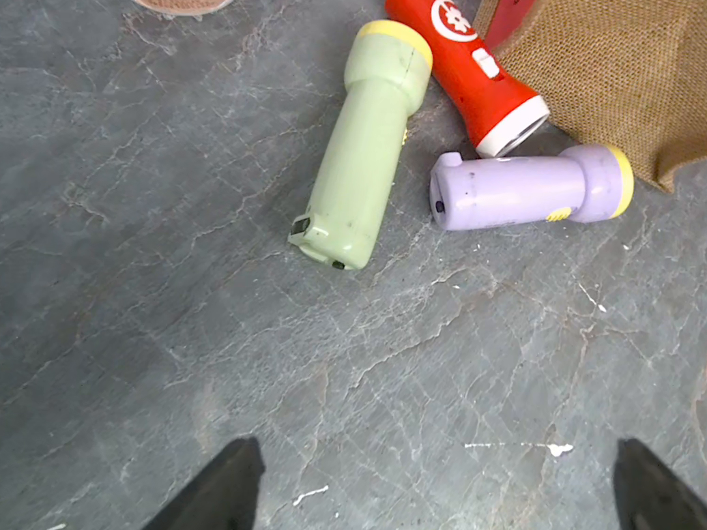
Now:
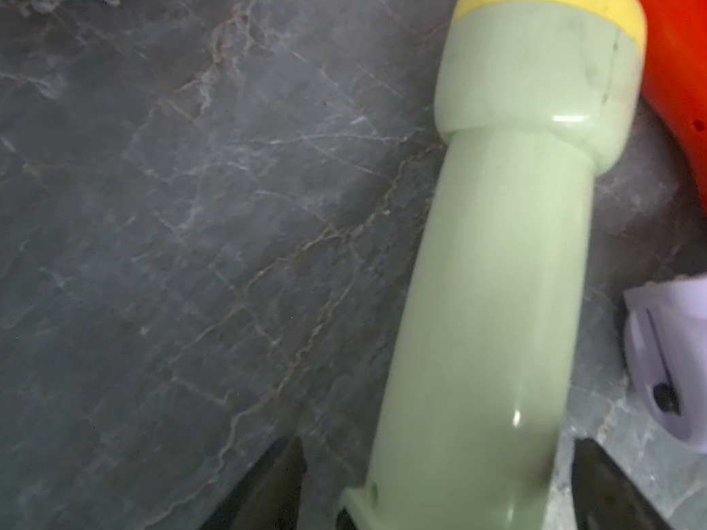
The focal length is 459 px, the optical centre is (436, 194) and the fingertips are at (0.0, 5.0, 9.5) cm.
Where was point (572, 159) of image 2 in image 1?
[396, 92]
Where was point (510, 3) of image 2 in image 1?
[374, 34]
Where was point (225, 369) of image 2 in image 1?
[241, 177]
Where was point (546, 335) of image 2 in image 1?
[382, 162]
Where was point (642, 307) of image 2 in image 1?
[433, 173]
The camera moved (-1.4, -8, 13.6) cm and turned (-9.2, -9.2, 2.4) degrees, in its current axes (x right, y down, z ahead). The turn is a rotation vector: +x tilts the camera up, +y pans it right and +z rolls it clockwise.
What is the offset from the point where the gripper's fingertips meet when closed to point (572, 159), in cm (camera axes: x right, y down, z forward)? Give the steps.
Match in image 1: (396, 92)
Lens distortion: small, but non-square pixels can throw off triangulation
Depth by eye ≈ 9.2 cm
Right of the camera = (x - centre x) · depth / focal length = (572 - 436) · 9.2 / 459 = 2.7 cm
Down from the camera = (y - centre y) · depth / focal length = (159 - 194) · 9.2 / 459 = -0.7 cm
From the fingertips = (right, down, depth) - fingertips = (2.7, -0.7, 9.2) - (0.0, 5.0, 9.5) = (2.7, -5.7, -0.3) cm
Between the fingers? no
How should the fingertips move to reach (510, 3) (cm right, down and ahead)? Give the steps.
Match in image 1: (374, 34)
Lens distortion: small
With the camera's turn undone = (374, 34) rotated by (9.2, 9.2, -2.4) degrees = (438, -51)
Disparity in x = 438 - 510 = -72 px
Pixels from centre = 438 - 436 = 2 px
Depth = (focal length · move right - pixels from centre · move ahead) / disparity = (459 · (-1.4) - 2 · 13.6) / (-72) = (-642.6 - 27.2) / (-72) = -669.8 / (-72) = 9.3 cm
Right of the camera ≈ 1.5 cm
Down from the camera ≈ -3.6 cm
From the fingertips = (right, down, depth) - fingertips = (1.5, -3.6, 9.3) - (0.0, 5.0, 9.5) = (1.5, -8.6, -0.2) cm
Between the fingers? no
